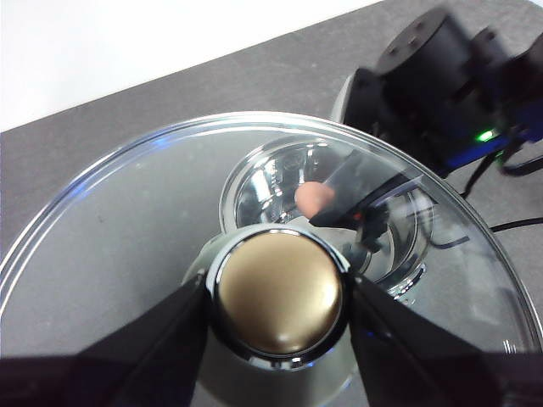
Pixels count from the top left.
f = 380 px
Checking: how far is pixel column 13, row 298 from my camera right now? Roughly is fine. 16 centimeters
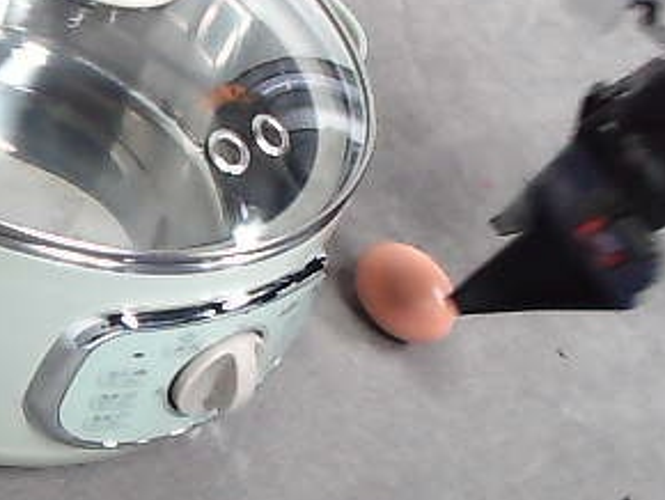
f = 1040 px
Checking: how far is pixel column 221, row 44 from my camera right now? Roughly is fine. 46 centimeters
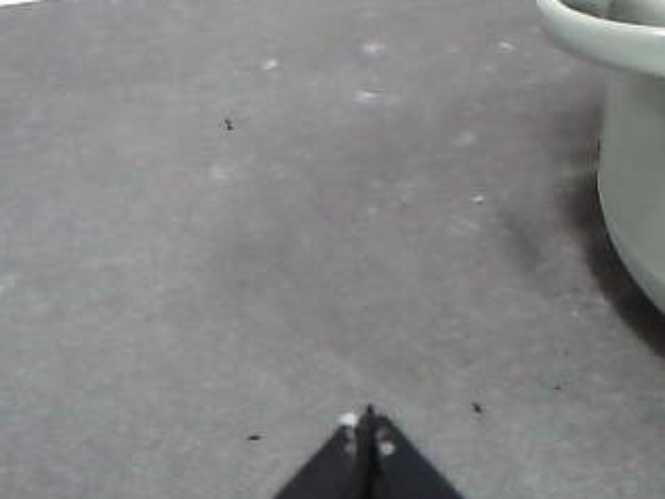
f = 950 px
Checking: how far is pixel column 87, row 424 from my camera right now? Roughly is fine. 32 centimeters
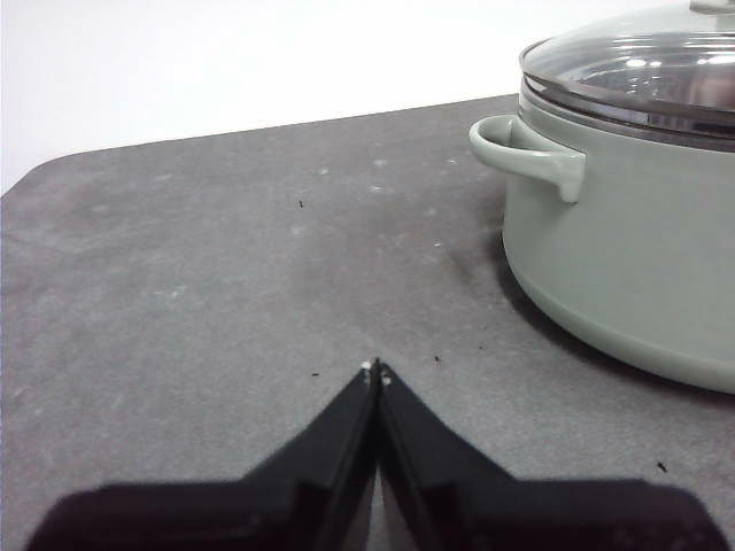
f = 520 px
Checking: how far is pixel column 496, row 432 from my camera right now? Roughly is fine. 26 centimeters
